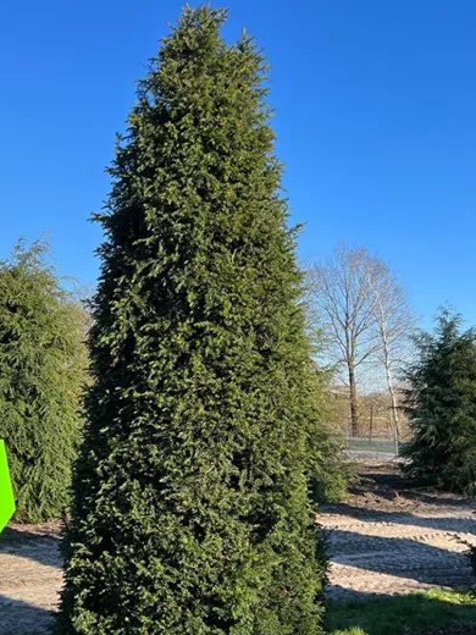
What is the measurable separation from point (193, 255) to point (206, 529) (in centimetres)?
139

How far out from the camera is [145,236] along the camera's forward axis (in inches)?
139

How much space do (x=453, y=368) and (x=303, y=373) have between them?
14476 millimetres

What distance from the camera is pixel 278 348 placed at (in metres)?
3.39

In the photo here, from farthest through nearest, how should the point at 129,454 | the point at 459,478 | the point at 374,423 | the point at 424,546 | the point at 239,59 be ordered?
the point at 374,423 → the point at 459,478 → the point at 424,546 → the point at 239,59 → the point at 129,454

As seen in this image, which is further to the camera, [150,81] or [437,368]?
[437,368]

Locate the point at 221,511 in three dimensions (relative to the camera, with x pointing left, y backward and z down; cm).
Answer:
(8, -310, 96)

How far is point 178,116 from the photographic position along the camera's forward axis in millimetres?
3553

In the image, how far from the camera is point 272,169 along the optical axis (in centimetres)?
371

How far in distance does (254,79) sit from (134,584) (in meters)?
2.82

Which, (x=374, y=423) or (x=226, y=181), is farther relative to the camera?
(x=374, y=423)

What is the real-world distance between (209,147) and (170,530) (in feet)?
6.63

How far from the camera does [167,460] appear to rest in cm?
307

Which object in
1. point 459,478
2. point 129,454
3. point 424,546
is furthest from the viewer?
point 459,478

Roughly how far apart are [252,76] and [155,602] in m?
2.89

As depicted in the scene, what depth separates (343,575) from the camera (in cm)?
802

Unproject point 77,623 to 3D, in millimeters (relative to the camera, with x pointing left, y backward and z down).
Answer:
(811, -3048, 1548)

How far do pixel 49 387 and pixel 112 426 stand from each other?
26.2 feet

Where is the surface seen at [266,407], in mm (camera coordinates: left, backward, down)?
(-147, -3281, 465)

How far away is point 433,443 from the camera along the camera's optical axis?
16607mm

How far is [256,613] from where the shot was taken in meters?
3.09

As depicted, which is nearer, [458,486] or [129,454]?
[129,454]

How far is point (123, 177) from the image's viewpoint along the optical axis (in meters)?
3.62
